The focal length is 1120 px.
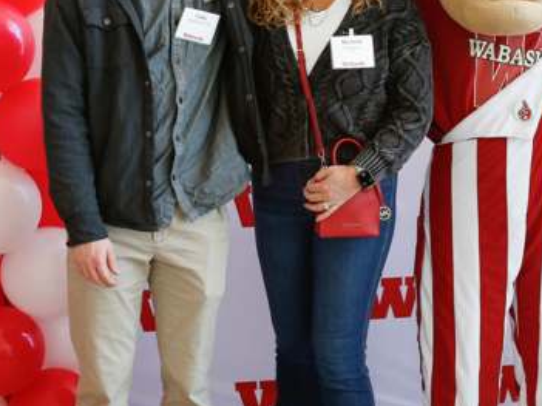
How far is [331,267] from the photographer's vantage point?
2497 millimetres

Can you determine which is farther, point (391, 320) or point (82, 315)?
point (391, 320)

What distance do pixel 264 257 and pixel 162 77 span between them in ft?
1.62

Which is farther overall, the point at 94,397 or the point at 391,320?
the point at 391,320

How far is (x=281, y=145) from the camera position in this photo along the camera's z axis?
98.4 inches

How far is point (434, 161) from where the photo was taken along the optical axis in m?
2.63

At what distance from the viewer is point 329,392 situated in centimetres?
258

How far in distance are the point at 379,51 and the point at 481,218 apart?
457 millimetres

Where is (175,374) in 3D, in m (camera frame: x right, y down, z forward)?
(-0.21, 0.39, 2.59)

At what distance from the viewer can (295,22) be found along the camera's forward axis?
96.8 inches

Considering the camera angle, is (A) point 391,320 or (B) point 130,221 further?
(A) point 391,320

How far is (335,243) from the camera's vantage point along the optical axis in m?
2.48

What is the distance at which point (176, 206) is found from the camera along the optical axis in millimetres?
2473

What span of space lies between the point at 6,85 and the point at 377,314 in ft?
4.61

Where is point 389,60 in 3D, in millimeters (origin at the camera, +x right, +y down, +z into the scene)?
(261, -313, 2458)

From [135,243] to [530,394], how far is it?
3.26 ft

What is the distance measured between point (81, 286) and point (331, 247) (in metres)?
0.54

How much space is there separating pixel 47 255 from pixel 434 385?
99cm

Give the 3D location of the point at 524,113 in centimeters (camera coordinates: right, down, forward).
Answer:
(58, -20, 252)

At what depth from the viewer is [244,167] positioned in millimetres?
2563

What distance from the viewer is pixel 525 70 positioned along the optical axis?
8.23 ft
